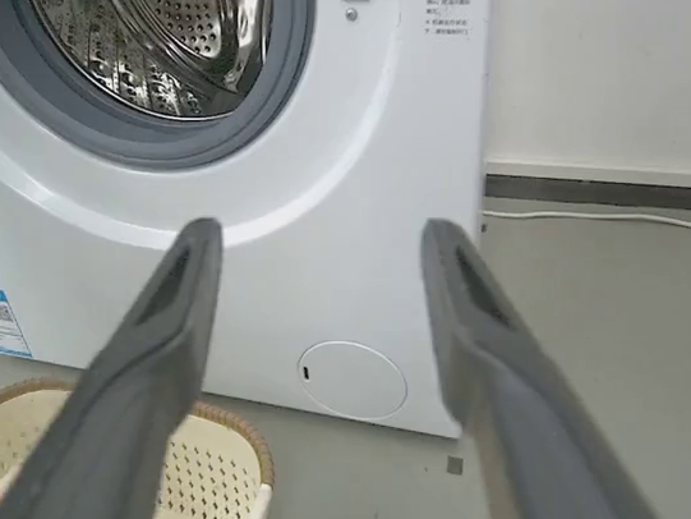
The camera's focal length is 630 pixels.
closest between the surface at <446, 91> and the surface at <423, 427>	The surface at <446, 91>.
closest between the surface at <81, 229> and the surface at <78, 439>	The surface at <78, 439>.
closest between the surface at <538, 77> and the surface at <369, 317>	The surface at <369, 317>.
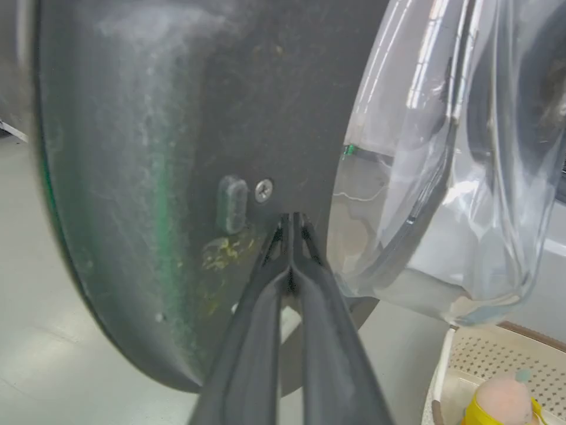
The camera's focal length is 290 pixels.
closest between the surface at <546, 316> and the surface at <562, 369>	The surface at <562, 369>.
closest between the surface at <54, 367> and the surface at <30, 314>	The surface at <54, 367>.
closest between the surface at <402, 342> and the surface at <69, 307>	The surface at <402, 342>.
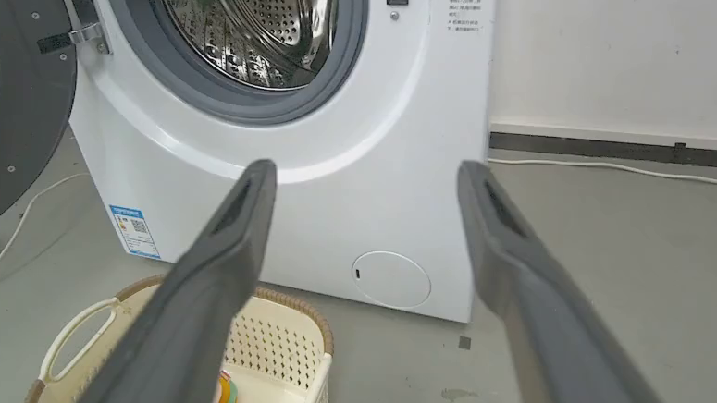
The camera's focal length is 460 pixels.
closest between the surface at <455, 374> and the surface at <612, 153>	The surface at <455, 374>.
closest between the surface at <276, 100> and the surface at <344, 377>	The surface at <276, 100>.
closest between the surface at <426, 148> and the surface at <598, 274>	The surface at <426, 148>.
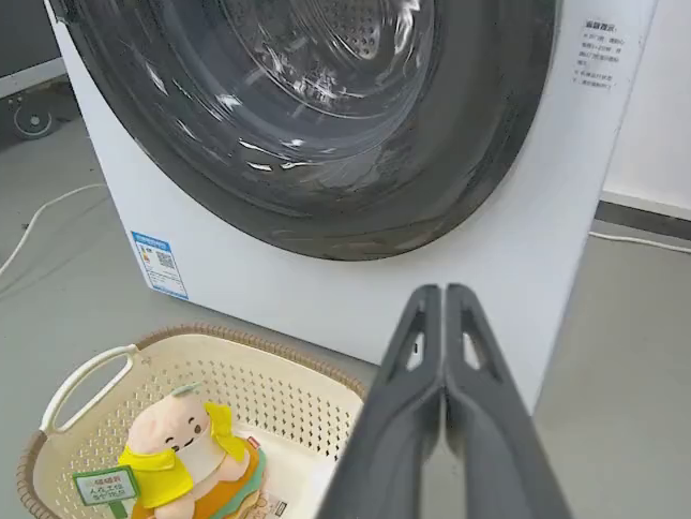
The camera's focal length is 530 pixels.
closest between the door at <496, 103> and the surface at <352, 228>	The door at <496, 103>.
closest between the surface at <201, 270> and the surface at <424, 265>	The surface at <424, 265>.
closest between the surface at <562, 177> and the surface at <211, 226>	The surface at <562, 177>.
